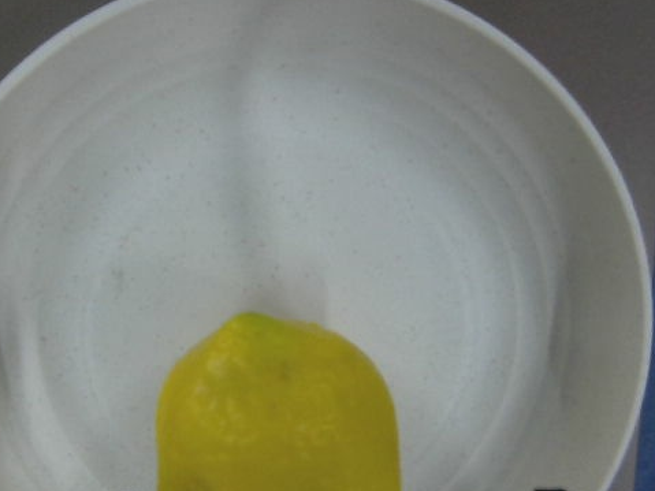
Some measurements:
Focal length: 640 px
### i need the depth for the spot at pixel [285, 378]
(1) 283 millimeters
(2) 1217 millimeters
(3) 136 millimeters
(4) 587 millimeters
(3) 136 millimeters

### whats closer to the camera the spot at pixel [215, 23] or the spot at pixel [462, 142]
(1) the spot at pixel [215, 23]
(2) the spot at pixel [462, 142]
(1) the spot at pixel [215, 23]

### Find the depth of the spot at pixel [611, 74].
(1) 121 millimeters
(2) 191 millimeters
(2) 191 millimeters

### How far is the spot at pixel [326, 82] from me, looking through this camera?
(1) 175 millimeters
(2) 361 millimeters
(1) 175 millimeters

